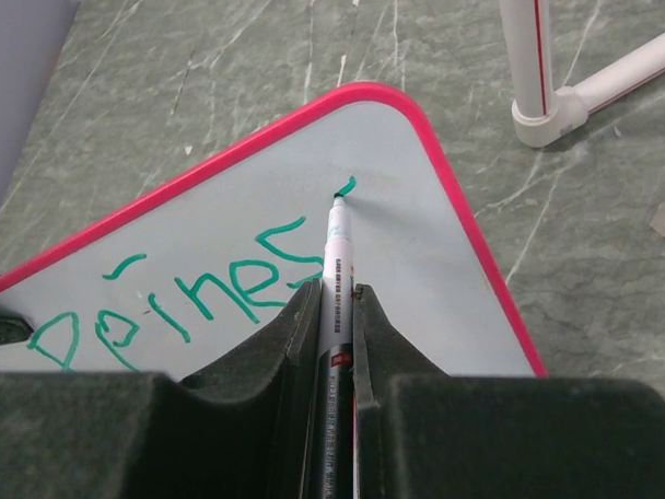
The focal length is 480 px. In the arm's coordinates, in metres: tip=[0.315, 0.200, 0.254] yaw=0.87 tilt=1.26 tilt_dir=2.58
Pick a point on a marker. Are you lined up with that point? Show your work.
Marker: pixel (333, 417)
Where the gripper would land if lowered vertically: (338, 293)
Error right in the image ~ 0.018 m
Error up in the image ~ -0.037 m
Image right, in the arm's axes = (cos(yaw), sin(yaw)) = (cos(0.87), sin(0.87)) = (0.645, 0.764)
Image up, in the arm's axes = (-sin(yaw), cos(yaw)) = (-0.764, 0.645)
Move = error right * image right + error up * image up = 0.018 * (0.645, 0.764) + (-0.037) * (-0.764, 0.645) = (0.040, -0.010) m
Target = tip + move = (0.315, 0.200) + (0.040, -0.010) = (0.355, 0.190) m
Length of the move = sqrt(0.040**2 + (-0.010)**2) = 0.041 m
Lined up (within 0.02 m)? 0.041 >= 0.02, so no
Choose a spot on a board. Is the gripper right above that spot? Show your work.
Board: pixel (146, 296)
Where the gripper would land if lowered vertically: (338, 293)
Error right in the image ~ -0.107 m
Error up in the image ~ 0.013 m
Image right, in the arm's axes = (cos(yaw), sin(yaw)) = (cos(0.87), sin(0.87)) = (0.645, 0.764)
Image up, in the arm's axes = (-sin(yaw), cos(yaw)) = (-0.764, 0.645)
Move = error right * image right + error up * image up = -0.107 * (0.645, 0.764) + 0.013 * (-0.764, 0.645) = (-0.079, -0.073) m
Target = tip + move = (0.315, 0.200) + (-0.079, -0.073) = (0.236, 0.127) m
Length of the move = sqrt((-0.079)**2 + (-0.073)**2) = 0.108 m
Lined up (within 0.02 m)? 0.108 >= 0.02, so no
